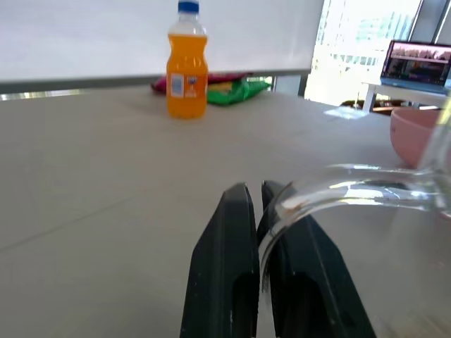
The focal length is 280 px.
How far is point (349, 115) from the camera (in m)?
0.562
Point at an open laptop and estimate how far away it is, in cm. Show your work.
Position in the image: (421, 63)
Endpoints: (413, 89), (419, 42)
Apparent size = √((419 − 413)² + (89 − 42)²) = 47 px
Real size ≈ 20.2 cm
Distance = focal length × real size ÷ apparent size = 280 × 20.2 ÷ 47 = 120.3 cm
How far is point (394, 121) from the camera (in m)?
0.296
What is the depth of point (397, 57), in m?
1.197
